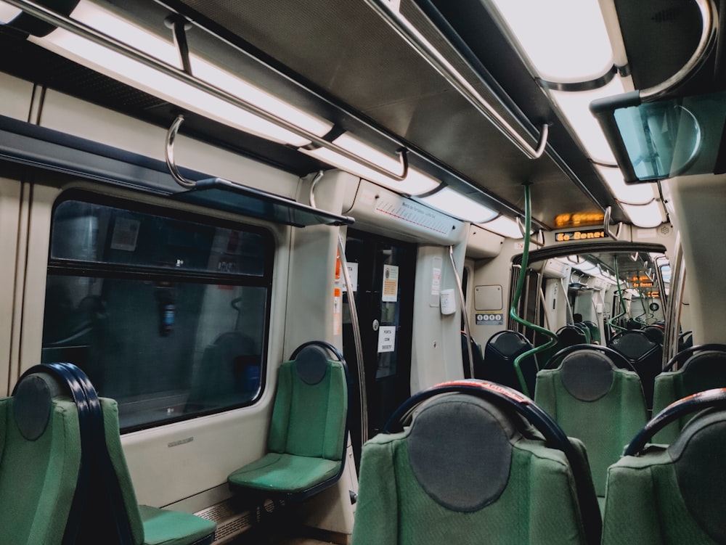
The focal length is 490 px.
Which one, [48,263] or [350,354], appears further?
[350,354]

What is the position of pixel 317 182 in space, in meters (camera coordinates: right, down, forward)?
(-0.34, -0.67, 3.66)

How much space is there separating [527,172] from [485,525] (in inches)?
120

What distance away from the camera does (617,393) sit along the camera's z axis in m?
2.74

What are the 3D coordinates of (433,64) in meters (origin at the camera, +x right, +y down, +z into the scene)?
(0.23, -0.68, 1.60)

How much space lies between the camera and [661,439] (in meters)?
2.60

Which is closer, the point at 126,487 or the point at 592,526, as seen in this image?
the point at 592,526

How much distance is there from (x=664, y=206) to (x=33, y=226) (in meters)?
4.67

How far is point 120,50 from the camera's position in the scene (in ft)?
5.16

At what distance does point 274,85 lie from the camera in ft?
7.13

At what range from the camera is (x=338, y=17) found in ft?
5.63

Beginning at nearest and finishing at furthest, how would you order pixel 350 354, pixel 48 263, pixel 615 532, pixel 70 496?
pixel 615 532 → pixel 70 496 → pixel 48 263 → pixel 350 354

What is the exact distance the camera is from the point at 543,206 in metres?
4.91

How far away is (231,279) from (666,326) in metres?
2.88

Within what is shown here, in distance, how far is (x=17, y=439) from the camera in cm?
204

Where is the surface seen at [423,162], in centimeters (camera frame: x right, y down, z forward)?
(44, -79, 353)

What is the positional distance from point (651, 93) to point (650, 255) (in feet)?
19.3

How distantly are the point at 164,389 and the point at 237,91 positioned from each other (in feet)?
6.41

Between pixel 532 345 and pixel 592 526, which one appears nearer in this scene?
pixel 592 526

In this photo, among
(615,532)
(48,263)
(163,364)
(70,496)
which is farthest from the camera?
(163,364)

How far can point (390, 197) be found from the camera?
4.20m

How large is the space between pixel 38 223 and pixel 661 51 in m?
2.79

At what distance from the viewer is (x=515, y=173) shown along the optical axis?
12.3 ft
